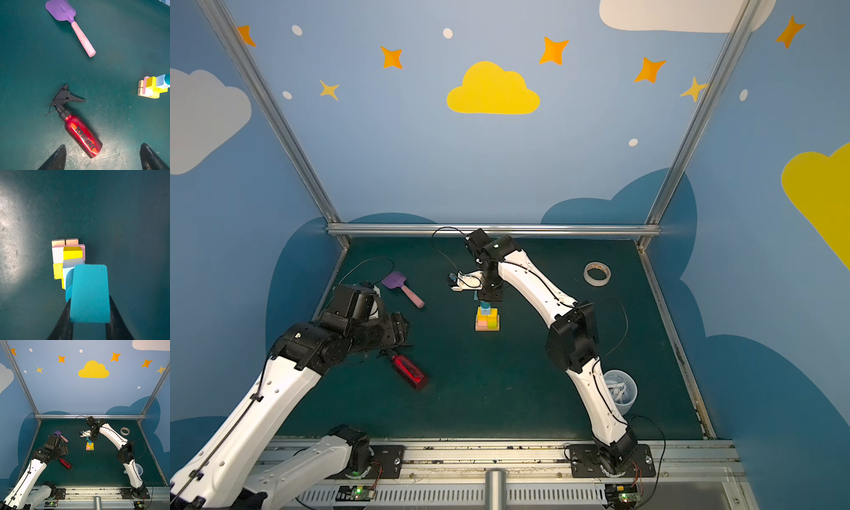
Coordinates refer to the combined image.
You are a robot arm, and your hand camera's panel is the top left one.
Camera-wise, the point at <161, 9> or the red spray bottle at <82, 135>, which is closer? the red spray bottle at <82, 135>
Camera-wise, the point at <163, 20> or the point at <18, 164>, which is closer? the point at <18, 164>
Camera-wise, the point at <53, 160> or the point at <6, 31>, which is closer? the point at <53, 160>
